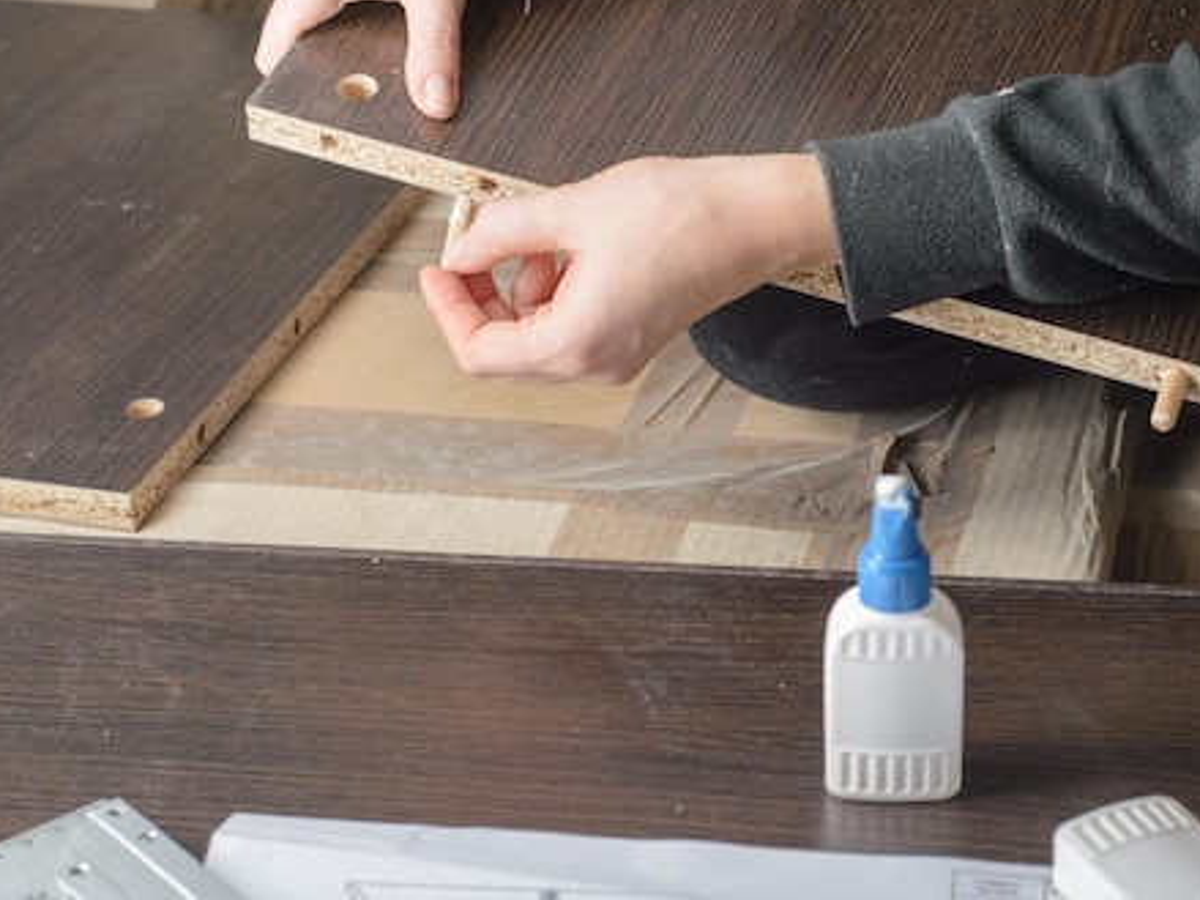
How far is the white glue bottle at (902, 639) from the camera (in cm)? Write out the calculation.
Opposite edges: (894, 473), (892, 803)
Real size ≈ 8.9 cm
Apparent size = √((894 − 892)² + (803 − 473)²) = 330 px
Focal length ≈ 3970 px
Depth = focal length × real size / apparent size = 3970 × 8.9 / 330 = 107.1 cm
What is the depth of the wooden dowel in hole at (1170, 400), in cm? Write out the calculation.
Opposite edges: (1179, 368), (1160, 433)
Real size ≈ 2.2 cm
Apparent size = √((1179 − 1160)² + (433 − 368)²) = 68 px
Depth = focal length × real size / apparent size = 3970 × 2.2 / 68 = 128.4 cm
